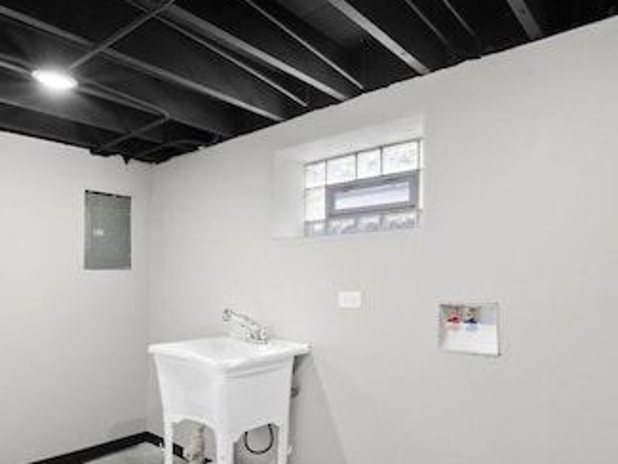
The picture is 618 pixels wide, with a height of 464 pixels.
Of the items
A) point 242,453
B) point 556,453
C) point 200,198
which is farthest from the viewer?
point 200,198

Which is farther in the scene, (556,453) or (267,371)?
(267,371)

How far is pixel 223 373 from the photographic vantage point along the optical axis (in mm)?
2226

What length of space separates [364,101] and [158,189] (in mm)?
1987

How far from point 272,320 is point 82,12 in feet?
6.18

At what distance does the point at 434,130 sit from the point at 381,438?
1.54 meters

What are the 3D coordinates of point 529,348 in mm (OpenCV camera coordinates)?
(890, 497, 2028)

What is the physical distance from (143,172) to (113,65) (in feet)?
5.07

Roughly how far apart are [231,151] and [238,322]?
1186 mm

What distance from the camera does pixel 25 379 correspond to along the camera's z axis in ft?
9.80

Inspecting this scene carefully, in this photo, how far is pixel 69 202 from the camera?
3.36 meters

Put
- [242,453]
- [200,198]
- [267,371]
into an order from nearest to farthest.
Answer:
[267,371] < [242,453] < [200,198]

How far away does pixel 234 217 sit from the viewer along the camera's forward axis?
325 centimetres

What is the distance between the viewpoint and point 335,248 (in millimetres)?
2674

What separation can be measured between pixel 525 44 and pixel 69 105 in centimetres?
242

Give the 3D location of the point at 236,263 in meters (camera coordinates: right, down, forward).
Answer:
(-0.52, 0.23, 3.20)

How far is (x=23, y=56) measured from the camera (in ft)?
7.02

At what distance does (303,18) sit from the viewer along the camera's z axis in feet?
7.60

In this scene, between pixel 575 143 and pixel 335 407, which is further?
pixel 335 407

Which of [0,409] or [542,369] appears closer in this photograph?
[542,369]

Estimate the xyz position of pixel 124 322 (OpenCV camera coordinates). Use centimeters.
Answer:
(-153, 75, 366)

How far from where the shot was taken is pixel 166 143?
3.43 metres

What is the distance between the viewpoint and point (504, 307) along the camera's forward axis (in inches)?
82.8
